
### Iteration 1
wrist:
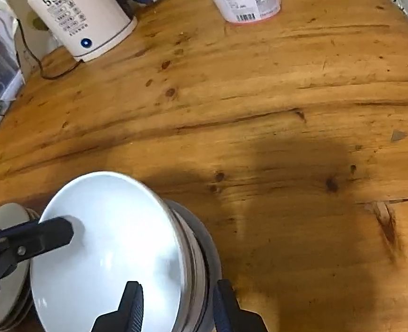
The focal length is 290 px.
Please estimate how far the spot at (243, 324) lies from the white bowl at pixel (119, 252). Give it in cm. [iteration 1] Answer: Around 10.0 centimetres, point to point.
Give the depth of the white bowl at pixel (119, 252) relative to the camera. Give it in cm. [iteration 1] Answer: Close to 16.2 centimetres.

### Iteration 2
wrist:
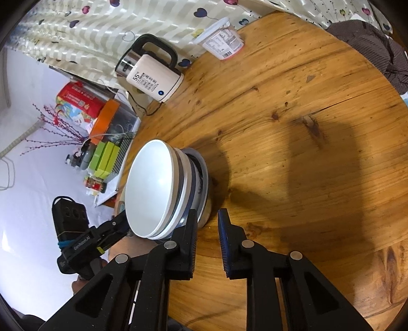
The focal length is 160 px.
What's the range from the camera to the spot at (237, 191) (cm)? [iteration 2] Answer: Depth: 17.3 centimetres.
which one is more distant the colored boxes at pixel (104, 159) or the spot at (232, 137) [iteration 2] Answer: Farther: the colored boxes at pixel (104, 159)
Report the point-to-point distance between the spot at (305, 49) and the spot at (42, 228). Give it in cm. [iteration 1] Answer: I get 30.8 centimetres.
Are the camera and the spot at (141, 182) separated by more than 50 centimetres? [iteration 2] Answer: Nope.
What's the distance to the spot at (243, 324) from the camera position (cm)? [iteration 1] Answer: Depth: 8.4 centimetres.
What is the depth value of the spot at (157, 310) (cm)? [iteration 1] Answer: Roughly 14.0 centimetres from the viewpoint.
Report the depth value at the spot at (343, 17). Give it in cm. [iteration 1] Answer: That's 31.6 centimetres.
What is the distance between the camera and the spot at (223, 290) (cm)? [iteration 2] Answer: That's 12.7 centimetres.
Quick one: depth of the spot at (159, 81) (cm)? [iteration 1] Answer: 35.3 centimetres or so.
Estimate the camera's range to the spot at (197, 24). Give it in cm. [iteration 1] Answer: Approximately 41.3 centimetres.
